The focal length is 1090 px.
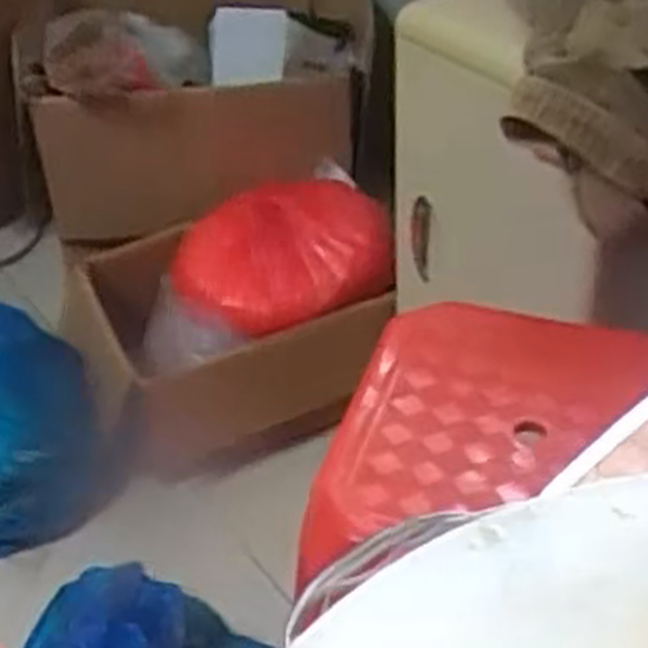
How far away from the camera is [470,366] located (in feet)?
2.97

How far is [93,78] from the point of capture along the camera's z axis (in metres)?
1.43

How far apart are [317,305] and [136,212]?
36.4 centimetres

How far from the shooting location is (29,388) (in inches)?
51.22

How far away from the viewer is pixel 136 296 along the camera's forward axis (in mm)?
1533

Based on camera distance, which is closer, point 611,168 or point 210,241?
point 611,168

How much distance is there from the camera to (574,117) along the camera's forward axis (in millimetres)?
886

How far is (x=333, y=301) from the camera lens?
1.42 meters

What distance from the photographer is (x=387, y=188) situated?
4.685ft

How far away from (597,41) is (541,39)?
0.06 metres

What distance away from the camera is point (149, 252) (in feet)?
4.90

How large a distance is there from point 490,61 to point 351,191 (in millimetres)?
377

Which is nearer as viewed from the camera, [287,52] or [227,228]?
[227,228]

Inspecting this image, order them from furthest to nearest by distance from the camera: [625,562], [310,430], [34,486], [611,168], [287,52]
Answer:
[287,52] → [310,430] → [34,486] → [611,168] → [625,562]

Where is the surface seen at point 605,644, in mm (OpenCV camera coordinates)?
(92, 104, 366)

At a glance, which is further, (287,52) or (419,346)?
(287,52)

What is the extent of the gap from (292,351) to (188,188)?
352 mm

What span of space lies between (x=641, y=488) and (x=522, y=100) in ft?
1.75

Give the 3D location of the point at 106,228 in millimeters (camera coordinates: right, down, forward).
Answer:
(-330, -144, 1637)

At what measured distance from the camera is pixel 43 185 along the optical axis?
5.256ft

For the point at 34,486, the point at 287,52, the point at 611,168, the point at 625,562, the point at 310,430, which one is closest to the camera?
the point at 625,562

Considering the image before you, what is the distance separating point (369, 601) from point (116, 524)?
114.6 cm

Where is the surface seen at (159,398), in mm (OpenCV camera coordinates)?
(-211, 95, 1399)
